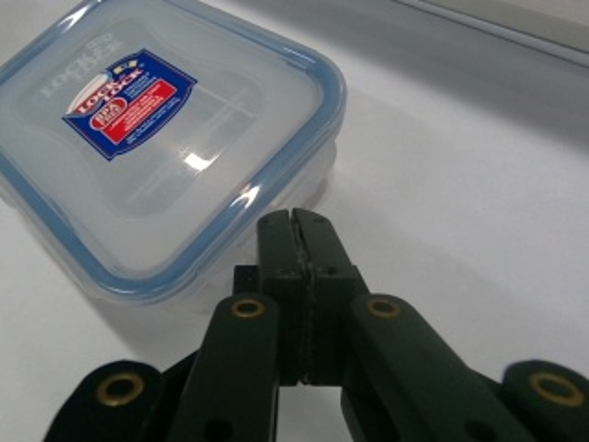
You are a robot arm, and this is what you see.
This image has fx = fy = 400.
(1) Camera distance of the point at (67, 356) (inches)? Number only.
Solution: 5.6
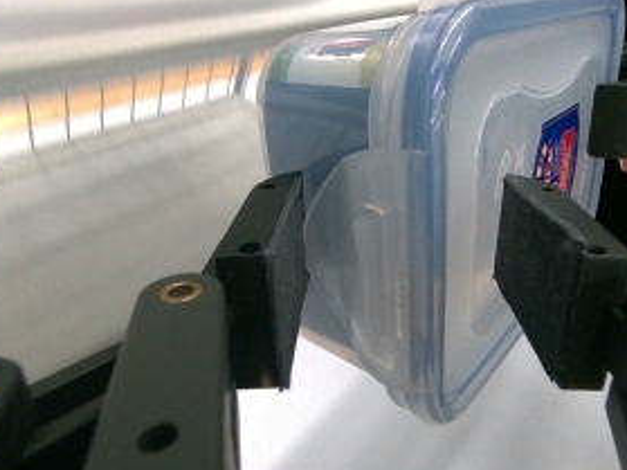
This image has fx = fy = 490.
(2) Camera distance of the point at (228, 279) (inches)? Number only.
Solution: 3.2
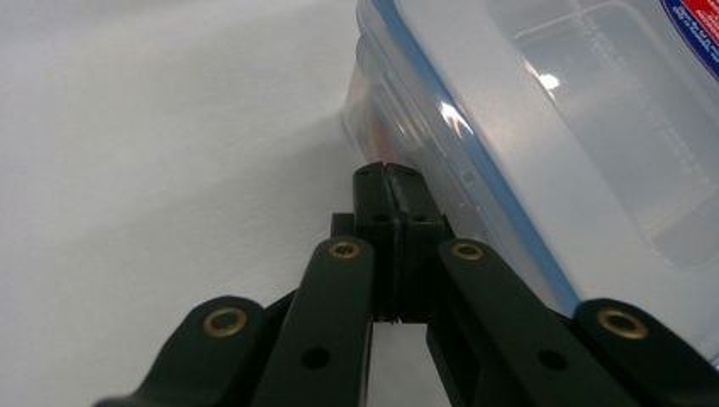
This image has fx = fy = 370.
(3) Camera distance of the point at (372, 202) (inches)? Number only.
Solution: 3.6
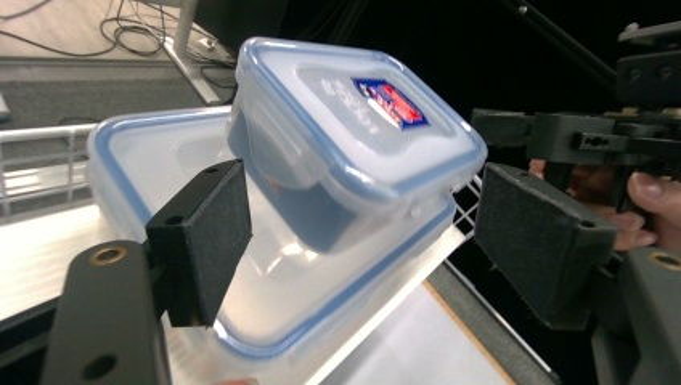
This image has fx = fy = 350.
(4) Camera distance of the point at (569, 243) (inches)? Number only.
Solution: 3.0
